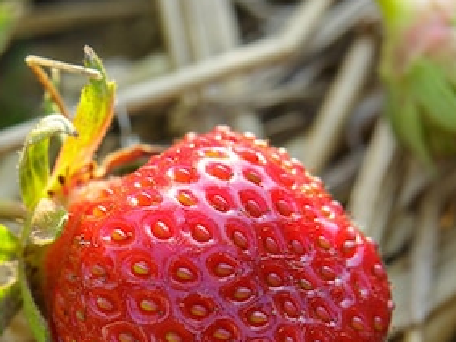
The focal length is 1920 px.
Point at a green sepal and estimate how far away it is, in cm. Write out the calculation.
Pixel: (86, 125)
Edges: (57, 192), (103, 66)
Apparent size = √((103 - 57)² + (192 - 66)²) = 134 px
Physical size ≈ 1.3 cm
Distance = focal length · physical size / apparent size = 1920 · 1.3 / 134 = 18.6 cm
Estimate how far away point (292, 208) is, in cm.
17.5
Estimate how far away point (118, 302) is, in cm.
17.0
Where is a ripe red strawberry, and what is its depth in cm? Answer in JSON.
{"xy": [208, 308], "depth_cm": 16.9}
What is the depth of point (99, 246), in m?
0.171
